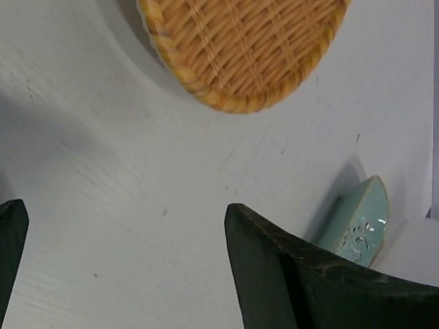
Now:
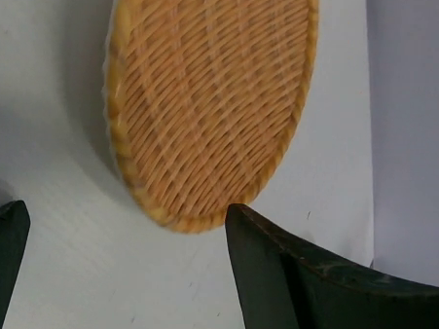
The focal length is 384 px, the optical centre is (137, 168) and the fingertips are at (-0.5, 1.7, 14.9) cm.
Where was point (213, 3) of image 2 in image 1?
out of view
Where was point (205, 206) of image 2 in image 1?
[241, 87]
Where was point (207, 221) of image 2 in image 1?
[242, 102]
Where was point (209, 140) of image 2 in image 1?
[244, 15]
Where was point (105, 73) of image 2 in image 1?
out of view
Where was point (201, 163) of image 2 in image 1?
[234, 38]
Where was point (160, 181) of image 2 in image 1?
[189, 45]
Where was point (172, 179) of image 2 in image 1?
[203, 47]
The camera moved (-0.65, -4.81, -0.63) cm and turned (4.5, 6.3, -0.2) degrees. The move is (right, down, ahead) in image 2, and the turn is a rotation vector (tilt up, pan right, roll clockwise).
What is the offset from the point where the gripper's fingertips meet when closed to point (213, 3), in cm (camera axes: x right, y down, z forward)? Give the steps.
Match in image 1: out of view, so can't triangulate
Depth: about 18.1 cm
Right of the camera = (x - centre x) * depth / focal length = (213 - 137) * 18.1 / 384 = 3.6 cm
Down from the camera = (y - centre y) * depth / focal length = (3 - 168) * 18.1 / 384 = -7.8 cm
Offset = (right, down, depth) - fingertips = (3.6, -7.8, 18.1) - (-0.5, 1.7, 14.9) = (4.1, -9.5, 3.2) cm
Between the fingers? no
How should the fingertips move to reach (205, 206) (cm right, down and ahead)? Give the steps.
Match in image 1: (241, 87)
Lens distortion: small
Corrected for the turn = (241, 87) rotated by (-4.5, -6.3, 0.2) degrees = (196, 120)
Shift in y = 120 - 206 = -86 px
Pixels from centre = 120 - 168 = -48 px
Depth = (focal length * move down - pixels from centre * move ahead) / shift = (384 * (-4.81) - (-48) * (-0.63)) / (-86) = (-1847.04 - 30.24) / (-86) = -1877.28 / (-86) = 21.8 cm
Right of the camera = (x - centre x) * depth / focal length = (205 - 137) * 21.8 / 384 = 3.9 cm
Down from the camera = (y - centre y) * depth / focal length = (206 - 168) * 21.8 / 384 = 2.2 cm
Offset = (right, down, depth) - fingertips = (3.9, 2.2, 21.8) - (-0.5, 1.7, 14.9) = (4.4, 0.5, 6.9) cm
Between the fingers? no
